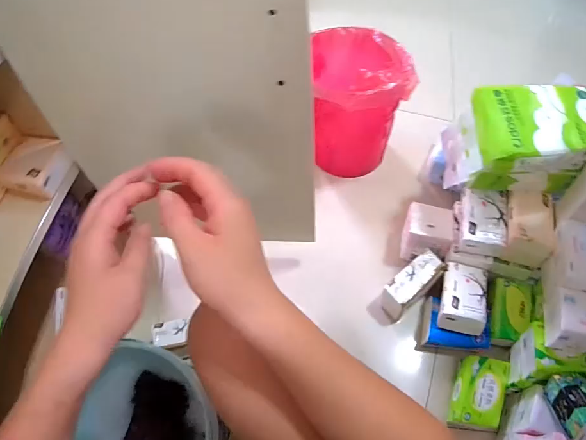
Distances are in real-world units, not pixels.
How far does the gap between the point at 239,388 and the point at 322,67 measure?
28.20 inches

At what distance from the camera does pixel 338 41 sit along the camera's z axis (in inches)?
31.62

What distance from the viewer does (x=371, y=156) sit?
2.838ft

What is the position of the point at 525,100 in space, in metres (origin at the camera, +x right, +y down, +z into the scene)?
(0.376, -0.193, 0.536)

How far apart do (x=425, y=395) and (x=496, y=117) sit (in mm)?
520

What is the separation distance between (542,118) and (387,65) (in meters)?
0.35

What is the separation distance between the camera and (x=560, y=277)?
21.26 inches

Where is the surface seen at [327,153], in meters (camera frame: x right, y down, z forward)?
(0.077, -0.149, 0.885)

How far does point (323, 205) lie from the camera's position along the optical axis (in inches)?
37.24

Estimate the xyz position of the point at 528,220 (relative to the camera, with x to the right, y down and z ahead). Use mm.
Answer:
(429, 0, 628)

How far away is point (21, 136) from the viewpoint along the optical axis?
53.9cm

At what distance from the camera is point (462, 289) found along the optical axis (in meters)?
0.67

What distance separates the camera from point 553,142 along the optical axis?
1.683 ft

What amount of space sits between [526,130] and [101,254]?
0.59 metres

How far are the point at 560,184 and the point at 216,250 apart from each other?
648 millimetres

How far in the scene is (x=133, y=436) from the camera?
0.56 meters

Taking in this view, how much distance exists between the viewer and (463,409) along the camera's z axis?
0.61 metres
